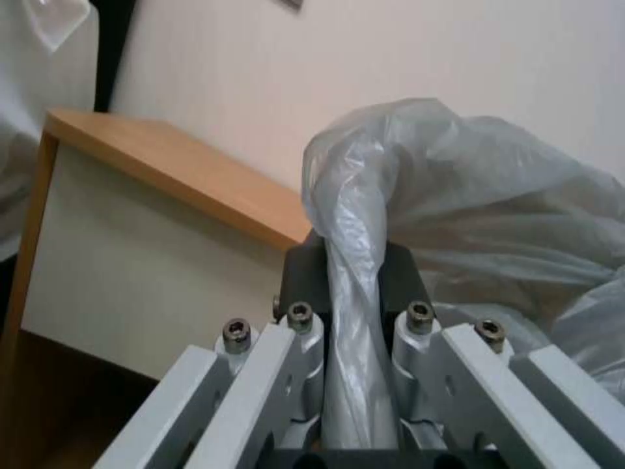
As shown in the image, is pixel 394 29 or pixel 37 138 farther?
pixel 394 29

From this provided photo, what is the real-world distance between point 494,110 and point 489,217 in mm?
609

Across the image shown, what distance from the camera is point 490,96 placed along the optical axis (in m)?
0.63

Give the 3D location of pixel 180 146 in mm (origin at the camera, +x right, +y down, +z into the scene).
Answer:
(-174, -86, 416)

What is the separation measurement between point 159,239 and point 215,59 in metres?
0.36

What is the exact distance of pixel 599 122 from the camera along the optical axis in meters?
0.66

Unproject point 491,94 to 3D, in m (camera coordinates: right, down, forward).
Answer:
(0.354, -0.207, 0.626)

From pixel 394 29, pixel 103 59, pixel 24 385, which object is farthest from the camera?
pixel 394 29

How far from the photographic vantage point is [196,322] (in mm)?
297

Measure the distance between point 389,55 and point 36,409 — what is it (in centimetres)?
65.1

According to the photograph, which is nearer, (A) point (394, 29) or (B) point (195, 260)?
(B) point (195, 260)

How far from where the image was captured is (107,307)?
283 millimetres

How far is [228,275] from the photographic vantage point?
0.29 m

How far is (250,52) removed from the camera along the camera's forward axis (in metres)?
0.56

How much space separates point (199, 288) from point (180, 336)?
1.58 inches

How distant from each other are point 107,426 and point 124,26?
1.571ft

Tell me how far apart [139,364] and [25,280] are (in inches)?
4.26

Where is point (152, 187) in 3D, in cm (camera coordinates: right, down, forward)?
(-13.7, -2.9, 26.9)

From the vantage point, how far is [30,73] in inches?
12.51

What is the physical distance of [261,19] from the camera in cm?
54.9

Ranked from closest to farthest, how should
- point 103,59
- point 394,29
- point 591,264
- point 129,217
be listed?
point 591,264, point 129,217, point 103,59, point 394,29

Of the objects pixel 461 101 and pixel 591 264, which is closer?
pixel 591 264

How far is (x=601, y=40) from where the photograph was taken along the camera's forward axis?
0.63 metres
